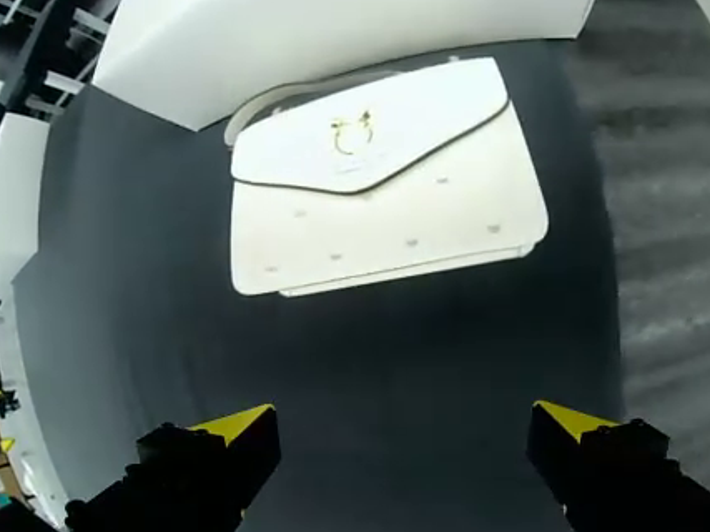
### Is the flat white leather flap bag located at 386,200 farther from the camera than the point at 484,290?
No

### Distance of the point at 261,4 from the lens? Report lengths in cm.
It's roughly 17.9cm from the lens.

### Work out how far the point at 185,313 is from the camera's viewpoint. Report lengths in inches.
Depth: 13.0in.

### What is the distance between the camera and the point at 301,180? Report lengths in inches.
Its depth is about 8.3in.

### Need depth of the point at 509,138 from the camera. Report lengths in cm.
Approximately 17.3cm.

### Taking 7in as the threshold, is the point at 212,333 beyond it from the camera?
Yes

